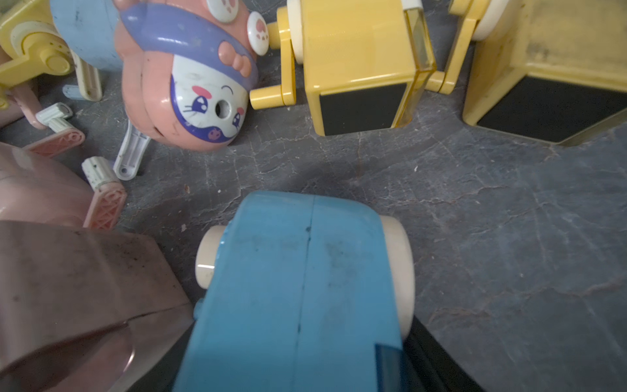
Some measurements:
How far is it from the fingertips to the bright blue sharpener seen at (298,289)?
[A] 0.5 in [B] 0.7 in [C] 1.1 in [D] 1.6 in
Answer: D
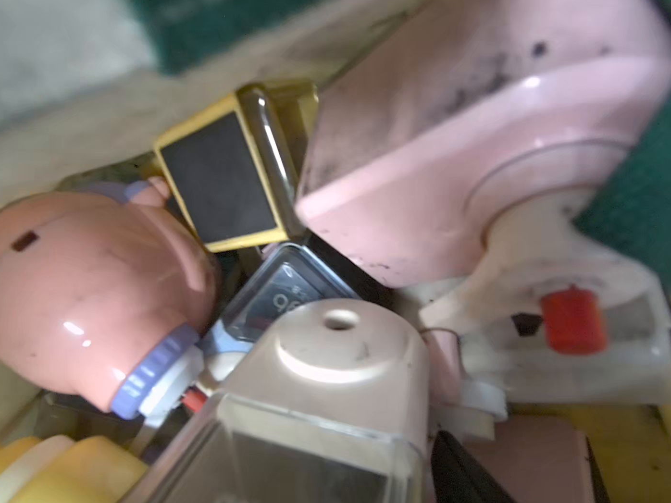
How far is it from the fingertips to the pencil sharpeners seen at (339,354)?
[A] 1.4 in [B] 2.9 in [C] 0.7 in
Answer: A
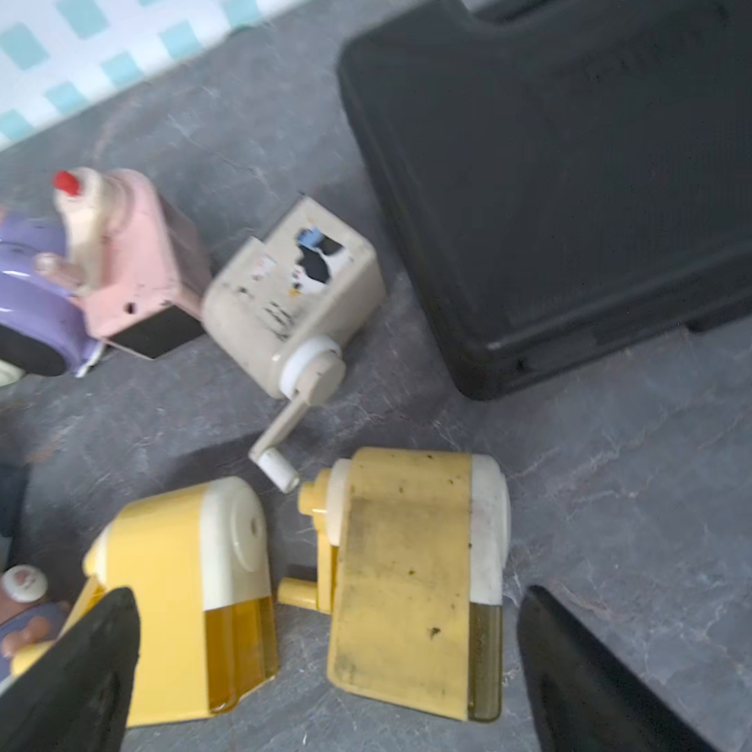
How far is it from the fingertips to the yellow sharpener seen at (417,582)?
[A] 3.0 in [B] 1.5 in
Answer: A
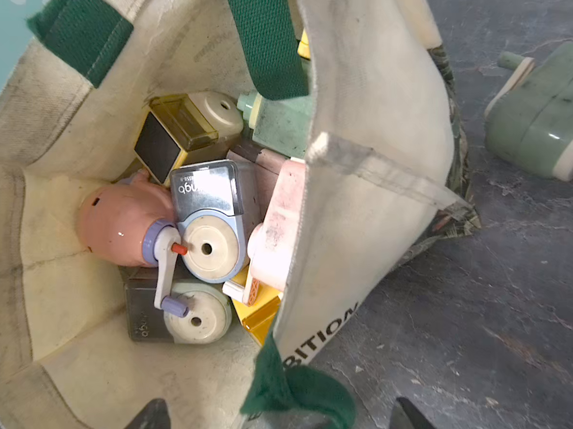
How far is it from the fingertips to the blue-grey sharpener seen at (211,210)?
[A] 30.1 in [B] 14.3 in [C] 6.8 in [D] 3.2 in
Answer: C
